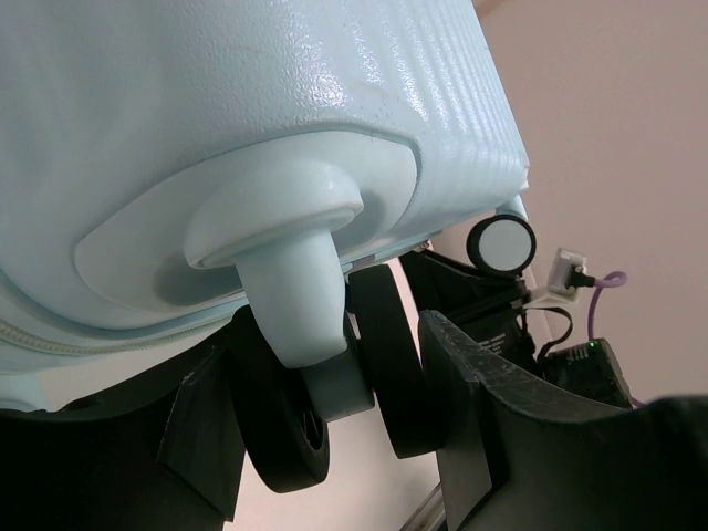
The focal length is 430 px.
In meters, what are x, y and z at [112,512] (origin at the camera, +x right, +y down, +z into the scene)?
(-0.036, 0.035, 0.063)

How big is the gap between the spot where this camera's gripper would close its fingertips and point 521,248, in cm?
26.9

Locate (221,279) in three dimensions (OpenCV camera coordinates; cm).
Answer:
(-3.9, 0.2, 12.5)

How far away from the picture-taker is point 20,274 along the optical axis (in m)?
0.103

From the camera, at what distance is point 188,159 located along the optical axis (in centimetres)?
8.9

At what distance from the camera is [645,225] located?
0.653 m

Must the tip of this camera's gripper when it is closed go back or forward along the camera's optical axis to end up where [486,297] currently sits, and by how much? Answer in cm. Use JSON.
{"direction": "forward", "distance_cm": 25.6}

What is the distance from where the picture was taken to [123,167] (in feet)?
0.291

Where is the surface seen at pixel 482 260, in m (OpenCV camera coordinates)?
(0.111, -0.010, 0.383)

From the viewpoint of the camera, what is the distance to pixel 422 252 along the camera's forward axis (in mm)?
435

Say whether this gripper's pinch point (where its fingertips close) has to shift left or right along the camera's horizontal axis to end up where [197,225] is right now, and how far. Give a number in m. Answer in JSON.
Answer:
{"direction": "left", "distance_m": 0.031}

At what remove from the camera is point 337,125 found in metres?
0.100

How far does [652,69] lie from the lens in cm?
64.1

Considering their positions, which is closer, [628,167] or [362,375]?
[362,375]

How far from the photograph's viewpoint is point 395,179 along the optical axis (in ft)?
0.427

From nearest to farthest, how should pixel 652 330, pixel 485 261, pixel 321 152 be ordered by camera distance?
pixel 321 152, pixel 485 261, pixel 652 330

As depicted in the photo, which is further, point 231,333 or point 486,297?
point 486,297

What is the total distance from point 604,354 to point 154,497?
0.396 meters

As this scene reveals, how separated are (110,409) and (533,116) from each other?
80.2cm

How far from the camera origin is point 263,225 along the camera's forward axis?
96 mm

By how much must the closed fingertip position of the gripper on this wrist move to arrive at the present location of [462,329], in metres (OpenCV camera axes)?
(0.107, 0.039, 0.264)

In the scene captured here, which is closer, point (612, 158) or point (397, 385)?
point (397, 385)

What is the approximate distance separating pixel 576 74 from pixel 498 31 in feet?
0.536

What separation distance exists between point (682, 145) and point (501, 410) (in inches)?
29.41

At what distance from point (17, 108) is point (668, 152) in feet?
2.542

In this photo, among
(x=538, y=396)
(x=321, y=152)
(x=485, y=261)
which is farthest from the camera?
(x=485, y=261)

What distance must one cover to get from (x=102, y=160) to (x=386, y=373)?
8.3 cm
